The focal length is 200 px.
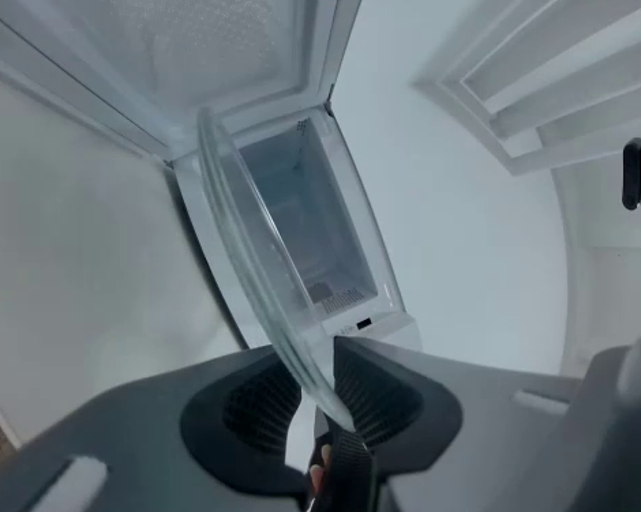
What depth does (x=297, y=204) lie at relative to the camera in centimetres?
50.0

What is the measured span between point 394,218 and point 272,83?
583 mm

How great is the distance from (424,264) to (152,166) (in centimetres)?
78.5

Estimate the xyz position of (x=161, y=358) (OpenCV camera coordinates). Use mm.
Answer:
(-131, 88, 138)

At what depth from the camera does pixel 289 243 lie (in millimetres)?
510

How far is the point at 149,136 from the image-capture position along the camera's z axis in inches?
6.32

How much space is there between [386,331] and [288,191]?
1.263ft

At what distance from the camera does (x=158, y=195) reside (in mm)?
212

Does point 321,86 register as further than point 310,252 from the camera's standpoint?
No

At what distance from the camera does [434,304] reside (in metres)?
0.72

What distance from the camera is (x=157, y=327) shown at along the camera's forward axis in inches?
5.84

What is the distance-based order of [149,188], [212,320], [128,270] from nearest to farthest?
[128,270]
[149,188]
[212,320]

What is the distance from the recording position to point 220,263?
0.864 ft

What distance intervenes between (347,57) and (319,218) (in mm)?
455

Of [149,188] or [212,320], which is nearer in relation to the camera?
[149,188]

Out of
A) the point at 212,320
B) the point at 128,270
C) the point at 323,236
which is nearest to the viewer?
the point at 128,270

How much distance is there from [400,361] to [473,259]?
0.89m

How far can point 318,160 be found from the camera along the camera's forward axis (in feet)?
0.96

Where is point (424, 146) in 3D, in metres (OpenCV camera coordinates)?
(0.395, -0.411, 0.668)

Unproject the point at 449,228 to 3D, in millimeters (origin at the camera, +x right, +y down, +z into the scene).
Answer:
(492, -103, 707)

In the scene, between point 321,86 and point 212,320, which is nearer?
point 321,86

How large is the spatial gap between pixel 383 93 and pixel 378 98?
0.04 m

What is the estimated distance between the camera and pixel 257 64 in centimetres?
14.0
